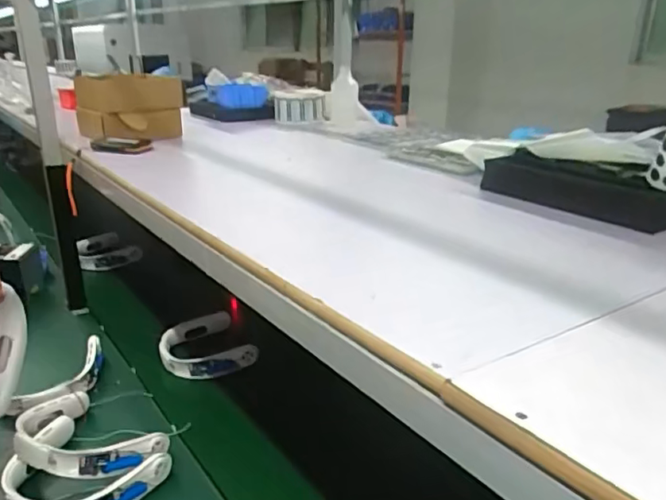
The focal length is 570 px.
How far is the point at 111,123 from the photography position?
140.3 cm

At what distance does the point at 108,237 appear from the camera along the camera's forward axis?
1957 millimetres

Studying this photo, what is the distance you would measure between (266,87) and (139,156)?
59.2 centimetres

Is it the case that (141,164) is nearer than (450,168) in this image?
No

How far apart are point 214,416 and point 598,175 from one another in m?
0.810

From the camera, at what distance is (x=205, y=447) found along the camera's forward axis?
1.021 metres

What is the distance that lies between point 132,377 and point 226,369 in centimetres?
22.0

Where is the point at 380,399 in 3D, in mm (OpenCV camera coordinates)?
(41, 129, 491)

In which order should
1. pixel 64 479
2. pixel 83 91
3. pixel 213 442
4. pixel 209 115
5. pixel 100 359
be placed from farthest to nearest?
pixel 209 115 > pixel 83 91 > pixel 100 359 > pixel 213 442 > pixel 64 479

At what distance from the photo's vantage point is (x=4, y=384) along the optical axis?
2.915 ft

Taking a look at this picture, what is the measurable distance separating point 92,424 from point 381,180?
74.9 centimetres

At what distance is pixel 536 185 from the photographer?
913 millimetres

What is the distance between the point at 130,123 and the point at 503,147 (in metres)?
0.876

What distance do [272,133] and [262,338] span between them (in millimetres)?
575

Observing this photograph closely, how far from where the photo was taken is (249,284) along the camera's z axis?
65.8 centimetres

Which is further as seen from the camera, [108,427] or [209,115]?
[209,115]

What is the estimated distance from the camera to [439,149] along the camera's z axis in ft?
4.197

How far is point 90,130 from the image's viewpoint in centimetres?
146.9

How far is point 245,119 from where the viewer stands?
5.697 ft

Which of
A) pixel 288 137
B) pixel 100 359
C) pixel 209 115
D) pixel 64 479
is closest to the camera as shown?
pixel 64 479

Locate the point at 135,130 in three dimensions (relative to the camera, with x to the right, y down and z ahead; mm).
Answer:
(-482, -290, 1384)

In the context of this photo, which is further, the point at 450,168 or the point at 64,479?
the point at 450,168

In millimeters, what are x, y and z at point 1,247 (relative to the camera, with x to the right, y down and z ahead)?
(-914, -7, 1541)
